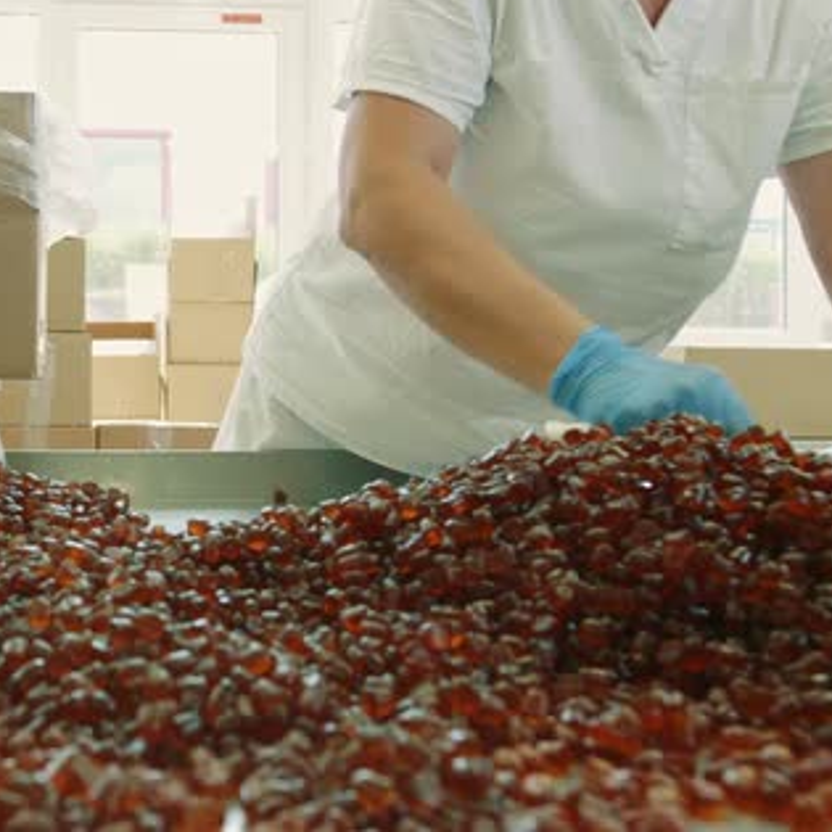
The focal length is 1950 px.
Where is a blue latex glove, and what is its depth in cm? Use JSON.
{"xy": [640, 386], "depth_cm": 161.1}
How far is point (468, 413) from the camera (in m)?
2.094
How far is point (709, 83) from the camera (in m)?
1.981
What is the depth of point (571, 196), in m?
1.970
